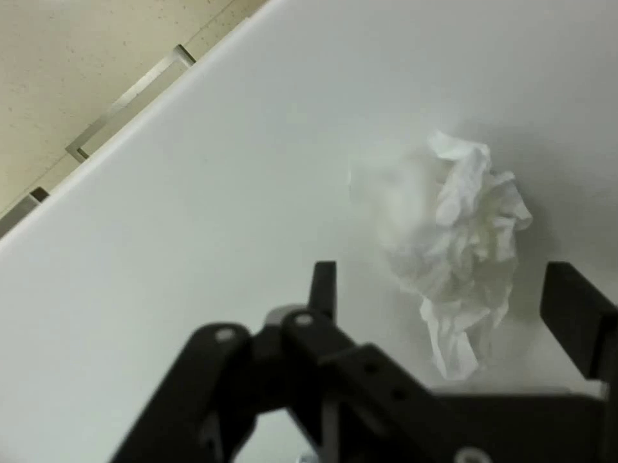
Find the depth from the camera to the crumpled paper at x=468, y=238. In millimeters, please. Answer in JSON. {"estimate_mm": 156}
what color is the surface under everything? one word White
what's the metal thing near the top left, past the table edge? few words a drawer or cabinet handle
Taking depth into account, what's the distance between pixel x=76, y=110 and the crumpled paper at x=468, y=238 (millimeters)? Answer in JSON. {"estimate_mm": 1116}
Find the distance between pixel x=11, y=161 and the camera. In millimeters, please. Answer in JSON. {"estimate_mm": 1159}
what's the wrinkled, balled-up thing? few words crumpled tissue or paper
